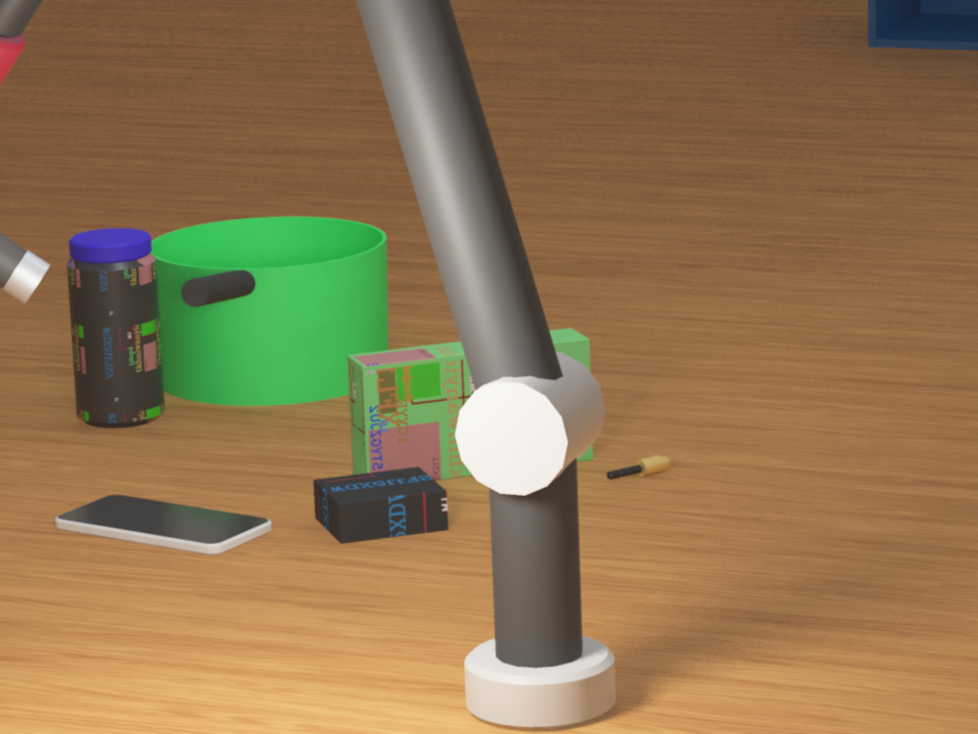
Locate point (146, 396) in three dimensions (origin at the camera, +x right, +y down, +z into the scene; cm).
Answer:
(-27.5, 2.4, 299.2)

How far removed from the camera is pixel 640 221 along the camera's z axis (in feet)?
12.068

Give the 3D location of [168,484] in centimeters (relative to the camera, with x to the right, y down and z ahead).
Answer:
(-24.3, 8.9, 283.2)

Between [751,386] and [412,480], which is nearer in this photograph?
[412,480]

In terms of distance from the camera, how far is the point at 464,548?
264.7 cm

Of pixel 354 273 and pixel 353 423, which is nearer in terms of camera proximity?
pixel 353 423

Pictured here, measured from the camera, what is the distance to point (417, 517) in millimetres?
2681

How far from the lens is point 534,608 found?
227.5 centimetres

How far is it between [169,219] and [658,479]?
1.092m

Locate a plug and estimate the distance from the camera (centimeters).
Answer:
[642, 467], 280.2 centimeters

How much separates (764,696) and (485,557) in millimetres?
354

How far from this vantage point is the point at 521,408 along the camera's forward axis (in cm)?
223.2

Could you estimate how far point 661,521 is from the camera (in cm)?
269.3

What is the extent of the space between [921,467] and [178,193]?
1.291 meters

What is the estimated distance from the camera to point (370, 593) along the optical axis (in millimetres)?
2555

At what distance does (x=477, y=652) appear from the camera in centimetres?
231.8

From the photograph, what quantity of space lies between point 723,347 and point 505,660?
926 mm

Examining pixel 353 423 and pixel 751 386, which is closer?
pixel 353 423

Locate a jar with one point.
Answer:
(115, 328)
